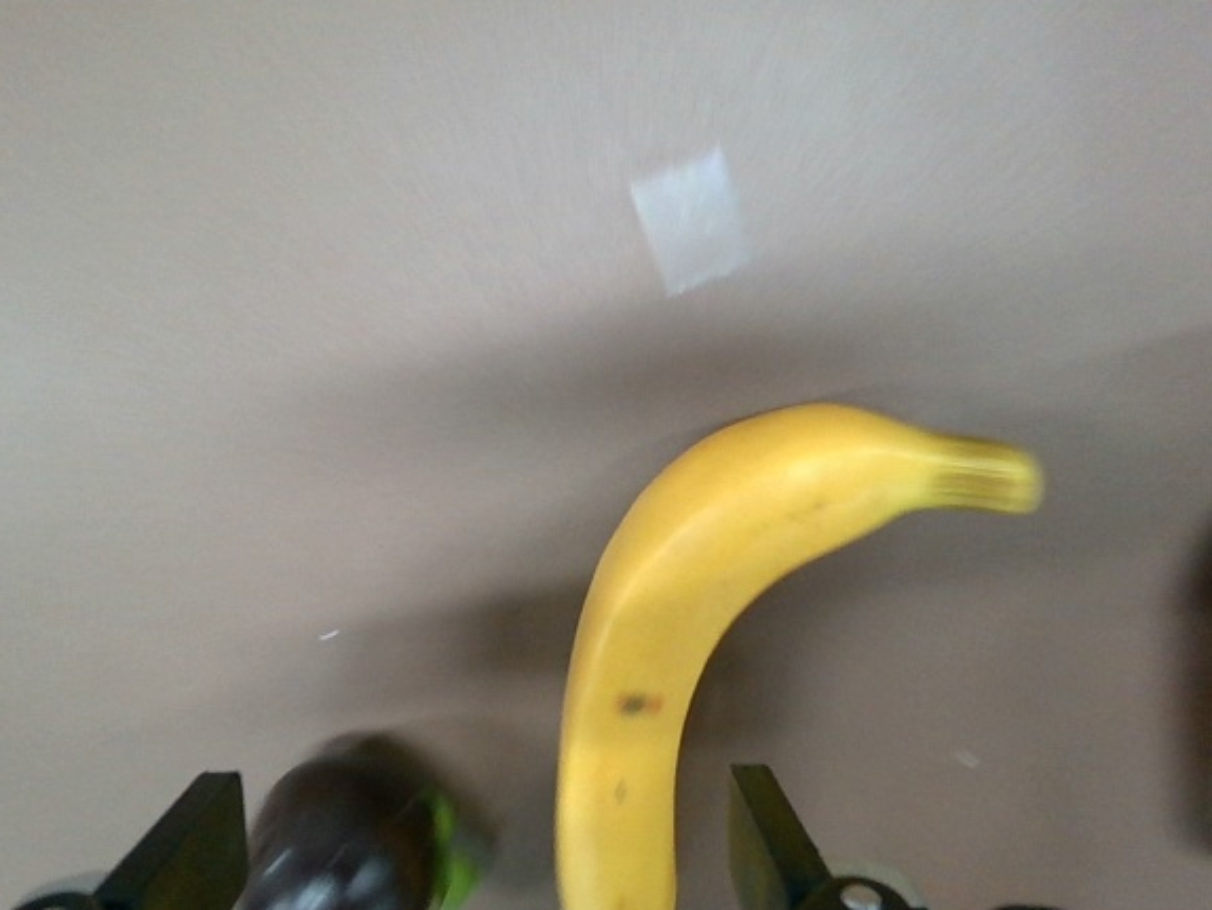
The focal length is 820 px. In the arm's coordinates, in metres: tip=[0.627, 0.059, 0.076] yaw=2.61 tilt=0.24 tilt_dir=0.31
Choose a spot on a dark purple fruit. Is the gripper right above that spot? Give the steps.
Dark purple fruit: pixel (345, 873)
Spot straight below the gripper: (554, 609)
Gap right in the image ≈ -0.052 m
Gap up in the image ≈ -0.058 m
Image right, in the arm's axes = (cos(yaw), sin(yaw)) = (cos(2.61), sin(2.61)) = (-0.862, 0.507)
Image up, in the arm's axes = (-sin(yaw), cos(yaw)) = (-0.507, -0.862)
Move = gap right × image right + gap up × image up = -0.052 × (-0.862, 0.507) + (-0.058) × (-0.507, -0.862) = (0.074, 0.024) m
Target = tip + move = (0.627, 0.059) + (0.074, 0.024) = (0.701, 0.083) m
Distance to move = √(0.074² + 0.024²) = 0.078 m
Lined up (within 0.02 m)? 0.078 ≥ 0.02, so no
